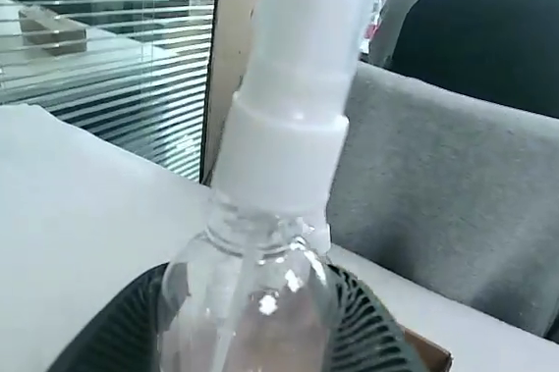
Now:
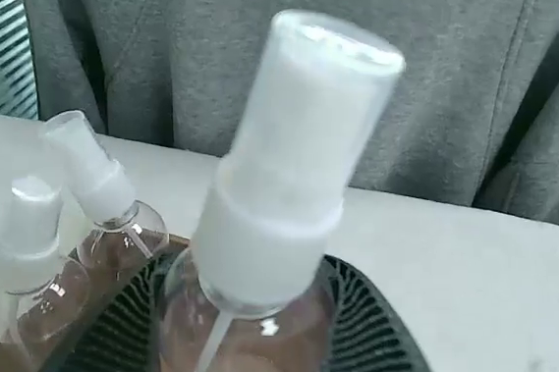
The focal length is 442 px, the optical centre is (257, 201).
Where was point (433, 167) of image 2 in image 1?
[512, 300]
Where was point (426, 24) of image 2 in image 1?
[524, 196]
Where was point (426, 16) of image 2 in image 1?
[525, 191]
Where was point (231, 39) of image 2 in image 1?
[381, 173]
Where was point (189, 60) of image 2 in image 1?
[346, 178]
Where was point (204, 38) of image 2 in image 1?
[363, 168]
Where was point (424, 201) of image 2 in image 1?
[500, 326]
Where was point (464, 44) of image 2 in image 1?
[549, 216]
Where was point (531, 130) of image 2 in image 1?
out of view
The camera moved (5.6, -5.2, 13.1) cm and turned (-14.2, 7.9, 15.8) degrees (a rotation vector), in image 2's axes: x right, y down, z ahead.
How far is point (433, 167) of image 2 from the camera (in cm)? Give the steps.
In image 1: (512, 300)
Lens distortion: small
Without the rotation = (512, 300) rotated by (14.2, -7.9, -15.8) degrees = (437, 128)
Disparity in y = 128 − 167 = -39 px
Pixels from centre = 128 − 201 = -73 px
Depth = (focal length × move down − pixels from centre × move ahead) / disparity = (442 × (-5.2) − (-73) × 13.1) / (-39) = (-2298.4 − (-956.3)) / (-39) = -1342.1 / (-39) = 34.4 cm
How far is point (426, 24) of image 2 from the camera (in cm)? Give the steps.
In image 1: (524, 196)
Lens distortion: small
Without the rotation = (524, 196) rotated by (14.2, -7.9, -15.8) degrees = (433, 25)
Disparity in x = 433 − 426 = 7 px, too small to triangulate
Estimated depth ≈ 26.4 cm
